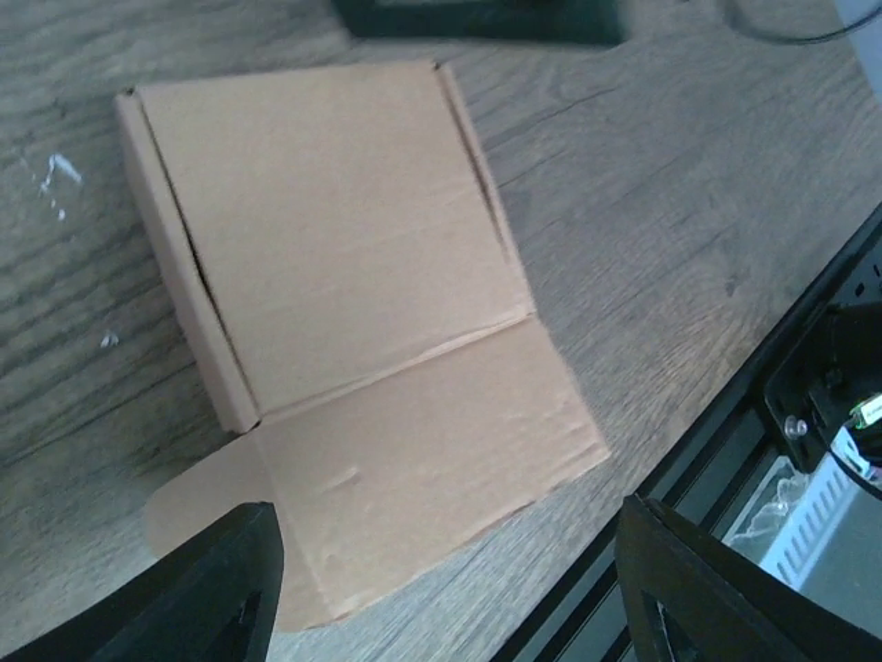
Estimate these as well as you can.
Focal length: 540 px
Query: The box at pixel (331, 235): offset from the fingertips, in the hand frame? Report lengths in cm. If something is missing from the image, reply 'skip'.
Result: Left by 3.6cm, up by 2.9cm, forward by 9.3cm.
